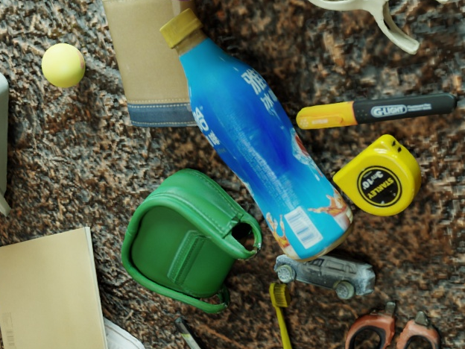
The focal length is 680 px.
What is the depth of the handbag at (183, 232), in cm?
65.9
